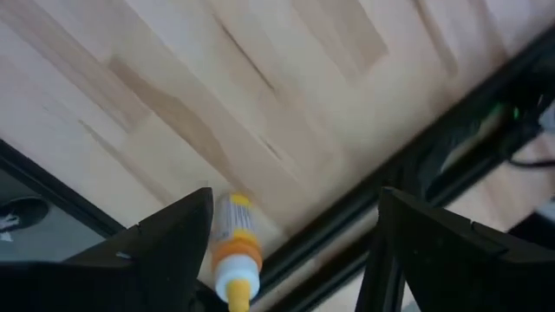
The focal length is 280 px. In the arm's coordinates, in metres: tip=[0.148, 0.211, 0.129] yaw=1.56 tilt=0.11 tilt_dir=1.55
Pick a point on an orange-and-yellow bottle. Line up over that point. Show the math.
Orange-and-yellow bottle: pixel (234, 251)
Going straight down, the gripper lands at: (270, 121)
Error right in the image: about -0.031 m
Error up in the image: about -0.074 m
Image right, in the arm's axes = (cos(yaw), sin(yaw)) = (cos(1.56), sin(1.56)) = (0.011, 1.000)
Image up, in the arm's axes = (-sin(yaw), cos(yaw)) = (-1.000, 0.011)
Move = error right * image right + error up * image up = -0.031 * (0.011, 1.000) + (-0.074) * (-1.000, 0.011) = (0.074, -0.032) m
New position = tip + move = (0.148, 0.211) + (0.074, -0.032) = (0.222, 0.179) m
Distance to move = sqrt(0.074^2 + (-0.032)^2) = 0.081 m
Lined up before the move (within 0.02 m)? 0.081 >= 0.02, so no
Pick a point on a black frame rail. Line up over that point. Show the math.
Black frame rail: pixel (354, 203)
Going straight down, the gripper lands at: (270, 121)
Error right in the image: about 0.080 m
Error up in the image: about -0.080 m
Image right, in the arm's axes = (cos(yaw), sin(yaw)) = (cos(1.56), sin(1.56)) = (0.011, 1.000)
Image up, in the arm's axes = (-sin(yaw), cos(yaw)) = (-1.000, 0.011)
Move = error right * image right + error up * image up = 0.080 * (0.011, 1.000) + (-0.080) * (-1.000, 0.011) = (0.081, 0.079) m
New position = tip + move = (0.148, 0.211) + (0.081, 0.079) = (0.229, 0.290) m
Distance to move = sqrt(0.081^2 + 0.079^2) = 0.113 m
Lined up before the move (within 0.02 m)? 0.113 >= 0.02, so no
